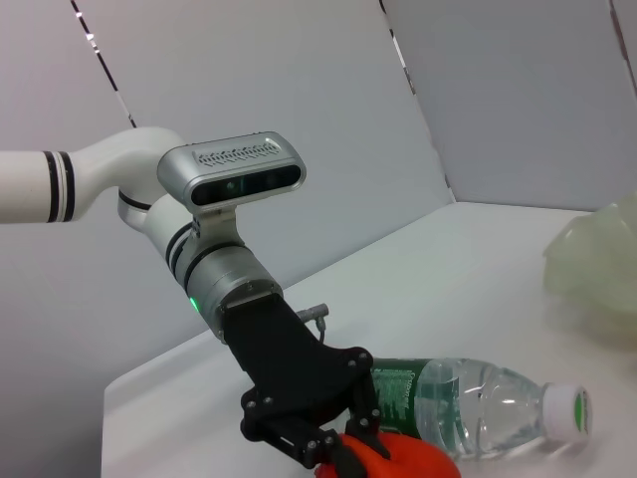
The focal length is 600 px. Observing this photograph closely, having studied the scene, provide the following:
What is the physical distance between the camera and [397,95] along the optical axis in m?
0.93

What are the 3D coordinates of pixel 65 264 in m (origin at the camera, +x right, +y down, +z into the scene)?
(-0.348, 0.032, 0.812)

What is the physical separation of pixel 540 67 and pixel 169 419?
55.2 centimetres

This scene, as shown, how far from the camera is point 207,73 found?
0.84 metres

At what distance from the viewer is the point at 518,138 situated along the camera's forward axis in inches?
30.18

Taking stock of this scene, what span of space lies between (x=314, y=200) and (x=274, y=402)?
604 millimetres

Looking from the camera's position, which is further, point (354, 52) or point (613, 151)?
point (354, 52)

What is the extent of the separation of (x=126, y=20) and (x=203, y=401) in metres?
0.50

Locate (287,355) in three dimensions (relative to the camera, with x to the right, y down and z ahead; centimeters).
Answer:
(-2.3, 6.9, 36.3)

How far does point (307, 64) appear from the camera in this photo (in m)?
0.88

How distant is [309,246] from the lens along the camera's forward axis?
3.024 feet

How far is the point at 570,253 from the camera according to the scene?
514mm

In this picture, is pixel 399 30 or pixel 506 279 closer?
pixel 506 279

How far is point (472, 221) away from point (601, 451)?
1.726ft

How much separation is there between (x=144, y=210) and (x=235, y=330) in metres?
0.20

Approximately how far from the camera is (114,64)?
2.615ft

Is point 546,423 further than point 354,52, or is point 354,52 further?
point 354,52

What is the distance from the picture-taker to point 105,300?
835mm

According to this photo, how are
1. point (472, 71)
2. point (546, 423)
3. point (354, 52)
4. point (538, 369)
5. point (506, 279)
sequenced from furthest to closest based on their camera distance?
point (354, 52) → point (472, 71) → point (506, 279) → point (538, 369) → point (546, 423)

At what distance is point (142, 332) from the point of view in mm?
858

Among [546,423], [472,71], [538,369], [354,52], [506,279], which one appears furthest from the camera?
[354,52]

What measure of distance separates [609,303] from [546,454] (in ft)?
0.45

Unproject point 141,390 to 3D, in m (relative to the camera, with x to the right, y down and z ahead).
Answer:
(-0.227, 0.186, 0.751)
